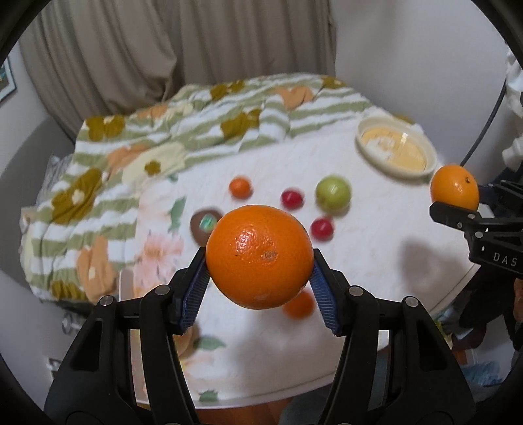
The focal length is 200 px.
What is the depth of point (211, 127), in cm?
77.8
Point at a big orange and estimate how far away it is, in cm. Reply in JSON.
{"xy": [258, 250], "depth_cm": 8.6}
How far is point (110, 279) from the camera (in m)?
0.466
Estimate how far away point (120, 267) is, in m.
0.481
